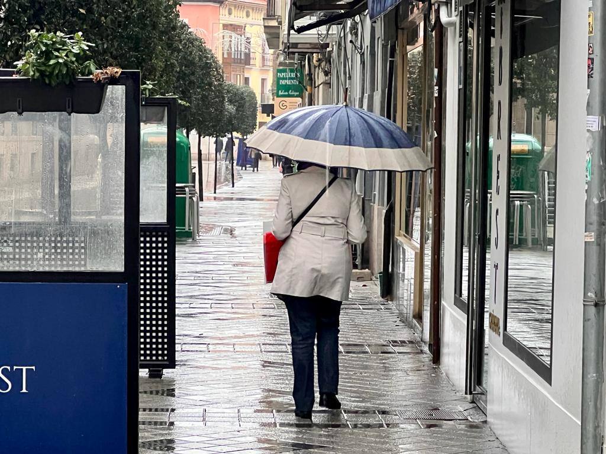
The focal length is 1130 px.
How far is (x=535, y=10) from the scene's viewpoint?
6.27 metres

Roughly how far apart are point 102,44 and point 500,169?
7.04 m

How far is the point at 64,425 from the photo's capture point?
17.8ft

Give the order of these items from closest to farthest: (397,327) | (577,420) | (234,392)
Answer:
(577,420) → (234,392) → (397,327)

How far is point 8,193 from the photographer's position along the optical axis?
5.46m

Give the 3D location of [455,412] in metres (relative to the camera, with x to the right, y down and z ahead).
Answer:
(1.05, 1.28, 7.77)

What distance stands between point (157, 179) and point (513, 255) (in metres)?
3.18

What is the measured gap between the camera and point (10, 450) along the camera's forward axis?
5.41 m

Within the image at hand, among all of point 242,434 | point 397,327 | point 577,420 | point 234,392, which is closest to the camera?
point 577,420

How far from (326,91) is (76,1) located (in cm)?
1893

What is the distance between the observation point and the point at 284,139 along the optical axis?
7.35m

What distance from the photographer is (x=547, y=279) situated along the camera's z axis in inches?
232

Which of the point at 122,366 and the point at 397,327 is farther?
the point at 397,327

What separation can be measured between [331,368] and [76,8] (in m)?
6.55

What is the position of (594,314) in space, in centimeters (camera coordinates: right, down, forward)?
(114, 34, 442)

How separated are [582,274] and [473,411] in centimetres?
287

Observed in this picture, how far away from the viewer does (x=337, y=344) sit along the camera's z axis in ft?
25.1

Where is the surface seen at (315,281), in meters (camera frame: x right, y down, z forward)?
(0.08, 0.35, 7.26)

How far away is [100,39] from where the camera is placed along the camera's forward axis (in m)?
13.0

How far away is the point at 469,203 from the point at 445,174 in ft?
3.74

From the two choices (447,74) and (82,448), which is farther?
(447,74)

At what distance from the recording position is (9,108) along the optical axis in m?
5.36

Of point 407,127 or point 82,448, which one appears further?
point 407,127
